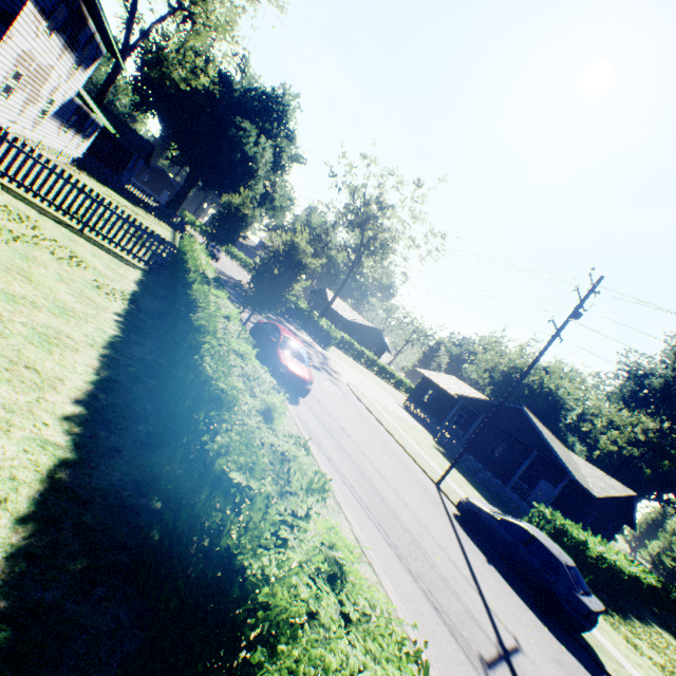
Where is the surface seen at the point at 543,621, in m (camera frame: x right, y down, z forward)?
(5.90, 8.14, 9.70)

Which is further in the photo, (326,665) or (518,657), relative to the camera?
(518,657)

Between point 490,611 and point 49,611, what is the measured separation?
9.03 m

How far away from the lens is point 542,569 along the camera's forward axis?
1070cm

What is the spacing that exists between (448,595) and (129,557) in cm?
680

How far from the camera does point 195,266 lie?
39.1ft

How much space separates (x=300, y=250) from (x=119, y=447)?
11.0 metres

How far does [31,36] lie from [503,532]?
2769cm

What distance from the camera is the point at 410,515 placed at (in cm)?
996

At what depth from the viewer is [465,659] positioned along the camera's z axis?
579 centimetres

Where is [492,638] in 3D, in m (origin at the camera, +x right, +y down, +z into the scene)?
(3.20, 6.21, 6.98)

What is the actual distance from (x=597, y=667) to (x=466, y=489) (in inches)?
405

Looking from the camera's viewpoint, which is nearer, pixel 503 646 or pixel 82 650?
pixel 82 650

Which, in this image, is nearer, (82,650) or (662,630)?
(82,650)

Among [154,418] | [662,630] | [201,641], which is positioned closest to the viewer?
[201,641]

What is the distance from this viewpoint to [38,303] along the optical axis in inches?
261

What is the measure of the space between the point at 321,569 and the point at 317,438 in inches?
324

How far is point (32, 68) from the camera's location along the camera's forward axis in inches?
634

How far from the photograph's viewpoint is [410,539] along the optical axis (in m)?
8.55

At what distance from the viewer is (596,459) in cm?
5984

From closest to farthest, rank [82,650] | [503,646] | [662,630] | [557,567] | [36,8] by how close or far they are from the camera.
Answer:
[82,650], [503,646], [557,567], [36,8], [662,630]

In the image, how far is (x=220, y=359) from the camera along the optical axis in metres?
5.36

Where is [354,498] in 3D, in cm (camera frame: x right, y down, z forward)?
(41, 402, 850)
